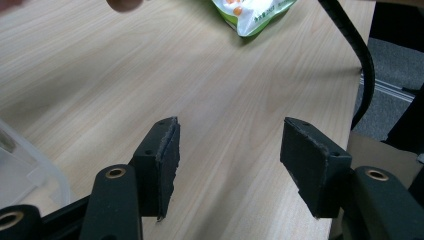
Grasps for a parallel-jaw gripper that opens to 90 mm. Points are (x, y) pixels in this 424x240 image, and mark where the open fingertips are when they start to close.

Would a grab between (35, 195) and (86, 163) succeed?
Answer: Yes

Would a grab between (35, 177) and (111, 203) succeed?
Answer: No

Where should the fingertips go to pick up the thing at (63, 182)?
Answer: [[43, 194], [80, 166]]

